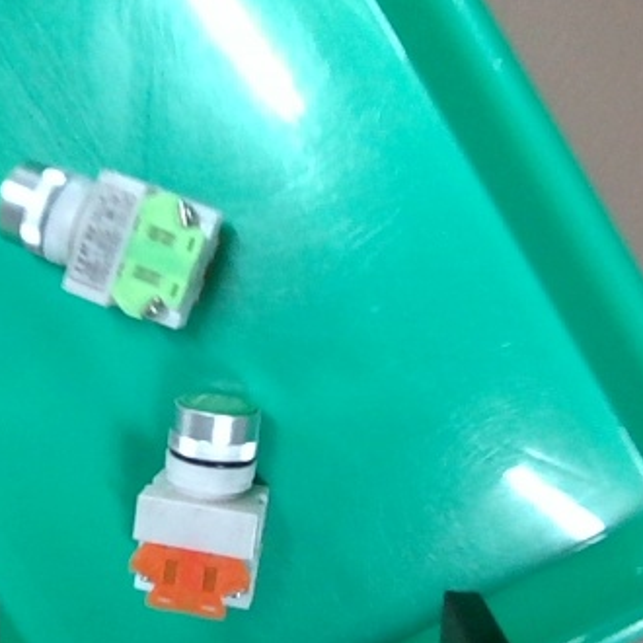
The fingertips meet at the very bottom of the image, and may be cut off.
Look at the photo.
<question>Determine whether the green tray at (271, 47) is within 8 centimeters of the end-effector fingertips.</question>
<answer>no</answer>
